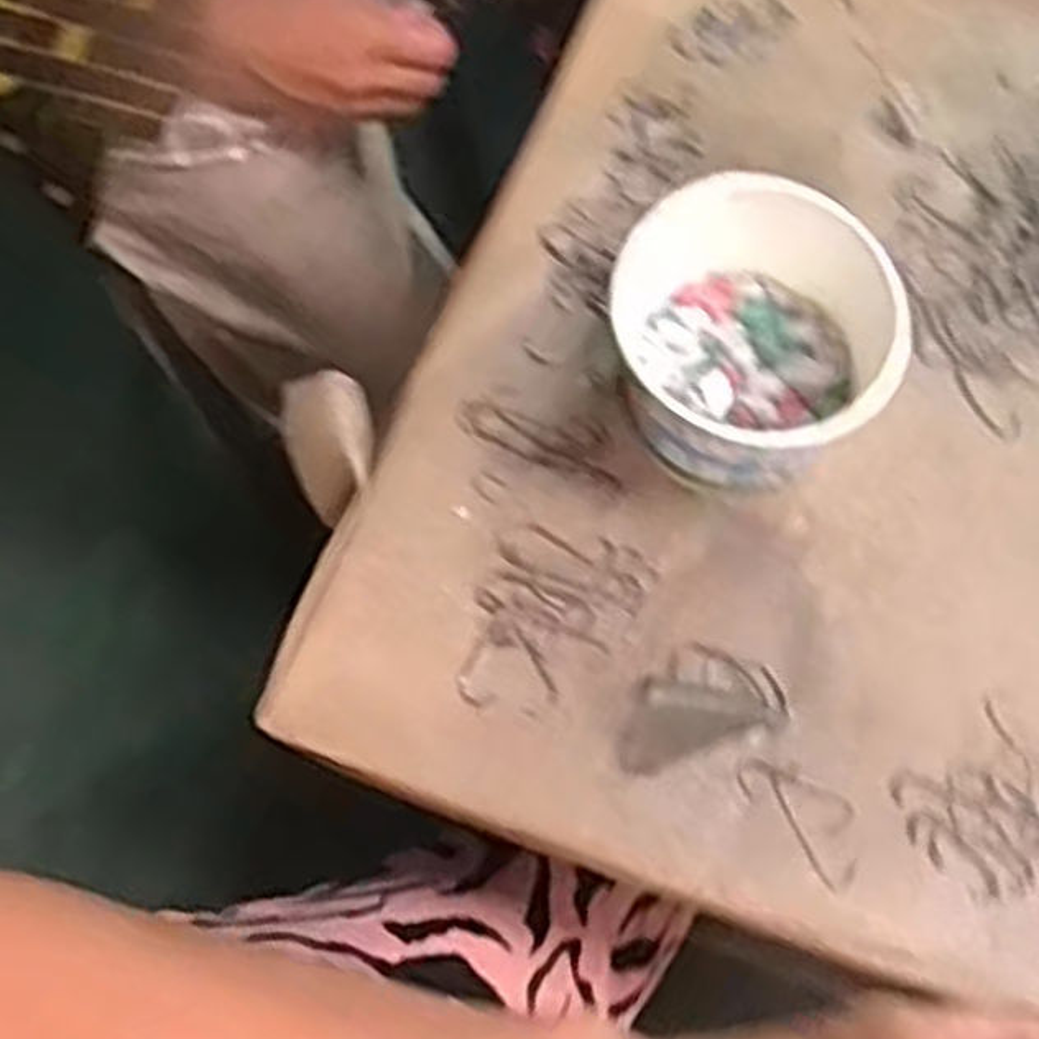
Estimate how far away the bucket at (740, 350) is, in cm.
44.4
